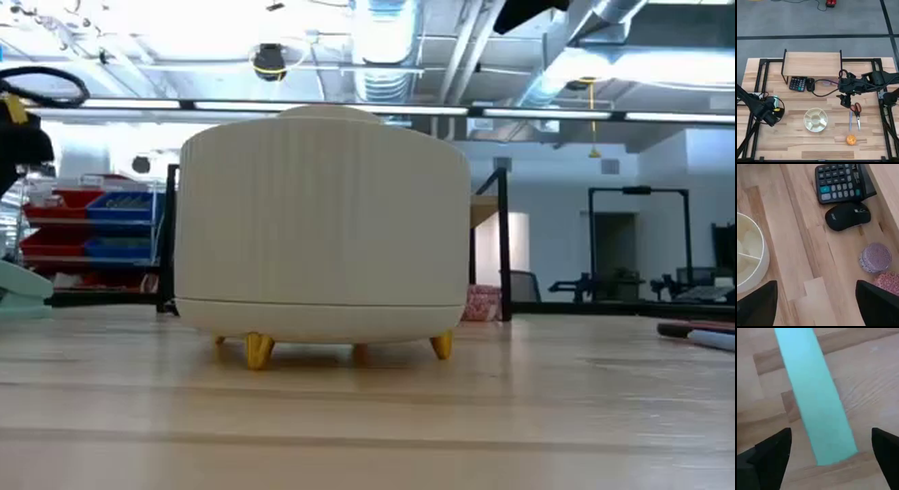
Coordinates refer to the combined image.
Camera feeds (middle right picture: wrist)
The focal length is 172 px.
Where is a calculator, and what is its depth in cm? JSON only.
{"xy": [842, 183], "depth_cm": 43.4}
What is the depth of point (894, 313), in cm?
7.0
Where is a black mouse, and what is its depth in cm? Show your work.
Location: (846, 217)
Edges: (825, 221), (868, 208)
Size in pixels = √((868 − 825)² + (221 − 208)²) = 45 px
Real size ≈ 11.3 cm
Depth = focal length × real size / size in pixels = 172 × 11.3 / 45 = 43.2 cm
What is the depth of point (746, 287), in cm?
32.7
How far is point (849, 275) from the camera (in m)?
0.379
